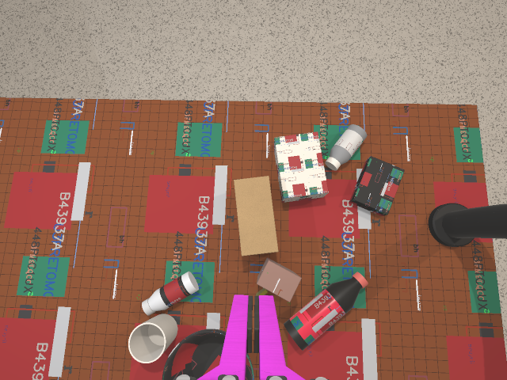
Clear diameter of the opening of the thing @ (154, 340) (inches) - 2.4 inches
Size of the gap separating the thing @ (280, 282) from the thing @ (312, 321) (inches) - 1.8 inches
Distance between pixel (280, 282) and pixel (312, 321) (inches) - 5.4 inches
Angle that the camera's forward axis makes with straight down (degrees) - 11 degrees
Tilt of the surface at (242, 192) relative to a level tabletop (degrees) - 0 degrees
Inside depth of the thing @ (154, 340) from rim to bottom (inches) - 3.1 inches
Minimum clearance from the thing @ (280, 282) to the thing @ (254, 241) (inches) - 0.4 inches
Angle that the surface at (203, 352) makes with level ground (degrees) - 0 degrees
